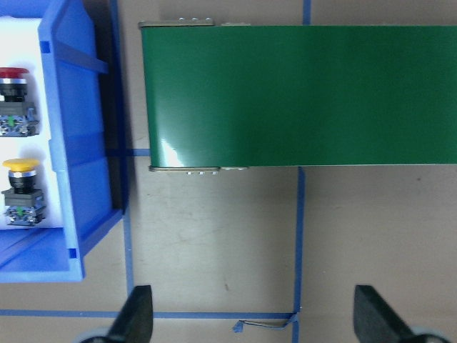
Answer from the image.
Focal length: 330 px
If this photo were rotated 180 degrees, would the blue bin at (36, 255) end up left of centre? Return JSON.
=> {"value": "no"}
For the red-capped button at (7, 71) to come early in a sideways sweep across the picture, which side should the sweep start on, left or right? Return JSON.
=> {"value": "left"}
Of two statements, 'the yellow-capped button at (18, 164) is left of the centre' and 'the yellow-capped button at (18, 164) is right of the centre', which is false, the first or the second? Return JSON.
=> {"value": "the second"}
